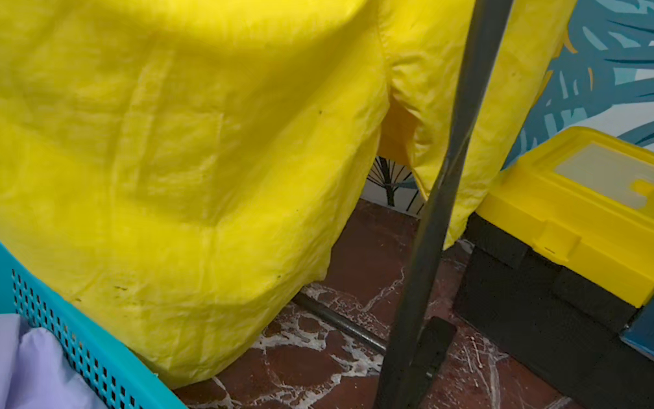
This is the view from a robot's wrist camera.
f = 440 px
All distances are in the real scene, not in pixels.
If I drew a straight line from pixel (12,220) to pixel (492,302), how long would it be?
about 42.1 cm
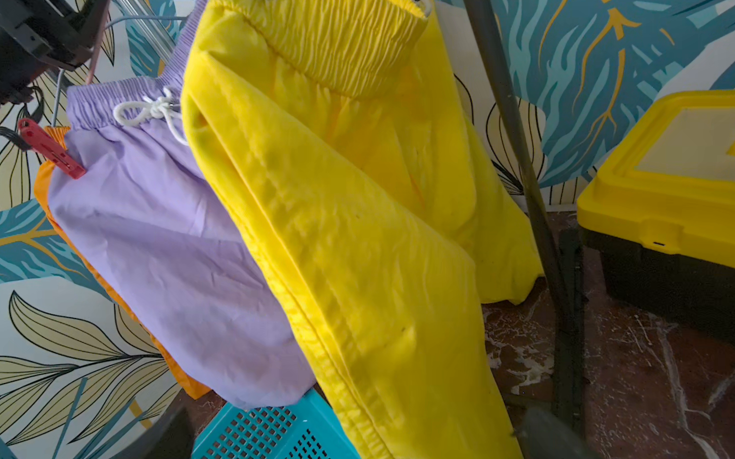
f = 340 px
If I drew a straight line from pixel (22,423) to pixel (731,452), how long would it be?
about 98.4 cm
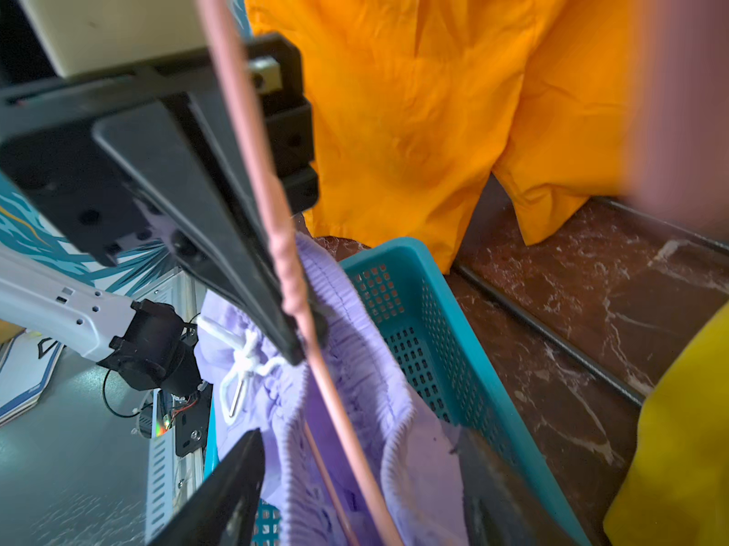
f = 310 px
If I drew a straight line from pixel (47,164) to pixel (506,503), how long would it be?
about 14.2 cm
